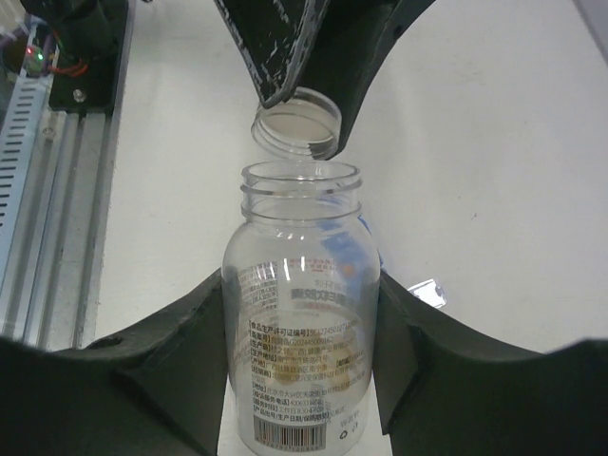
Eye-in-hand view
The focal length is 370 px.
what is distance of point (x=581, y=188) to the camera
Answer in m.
0.466 metres
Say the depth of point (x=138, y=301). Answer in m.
0.354 metres
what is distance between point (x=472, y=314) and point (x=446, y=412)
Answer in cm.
35.6 centimetres
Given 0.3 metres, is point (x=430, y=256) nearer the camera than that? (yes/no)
no
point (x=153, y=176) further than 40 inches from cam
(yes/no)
no
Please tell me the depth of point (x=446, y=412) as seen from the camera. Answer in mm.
66 millimetres
